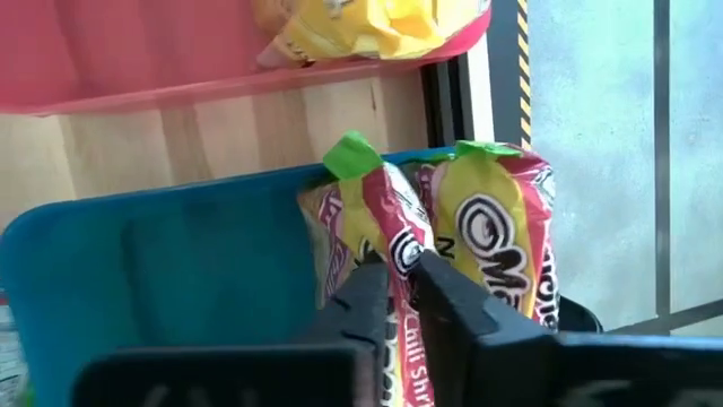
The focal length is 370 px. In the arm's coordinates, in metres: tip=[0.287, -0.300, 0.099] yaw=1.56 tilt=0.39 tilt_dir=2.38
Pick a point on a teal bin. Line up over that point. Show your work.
Teal bin: at (170, 260)
Spot straight below the gripper: (338, 222)
Error right in the image ≈ -0.088 m
Error up in the image ≈ -0.016 m
Image right, in the arm's axes = (cos(yaw), sin(yaw)) = (cos(1.56), sin(1.56)) = (0.011, 1.000)
Image up, in the arm's axes = (-sin(yaw), cos(yaw)) = (-1.000, 0.011)
Move = error right × image right + error up × image up = -0.088 × (0.011, 1.000) + (-0.016) × (-1.000, 0.011) = (0.015, -0.088) m
New position = tip + move = (0.287, -0.300) + (0.015, -0.088) = (0.302, -0.388) m
Distance to move = √(0.015² + (-0.088)²) = 0.089 m
Lined up to begin with (within 0.02 m)? 0.089 ≥ 0.02, so no
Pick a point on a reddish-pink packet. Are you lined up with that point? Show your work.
Reddish-pink packet: at (379, 215)
Spot straight below the gripper: (338, 222)
Error right in the image ≈ -0.007 m, ignoring height (the point only appears right of the landing spot because of the viewpoint)
Error up in the image ≈ 0.015 m
Image right, in the arm's axes = (cos(yaw), sin(yaw)) = (cos(1.56), sin(1.56)) = (0.011, 1.000)
Image up, in the arm's axes = (-sin(yaw), cos(yaw)) = (-1.000, 0.011)
Move = error right × image right + error up × image up = -0.007 × (0.011, 1.000) + 0.015 × (-1.000, 0.011) = (-0.015, -0.007) m
New position = tip + move = (0.287, -0.300) + (-0.015, -0.007) = (0.272, -0.307) m
Distance to move = √((-0.015)² + (-0.007)²) = 0.017 m
Lined up (within 0.02 m)? 0.017 < 0.02, so yes
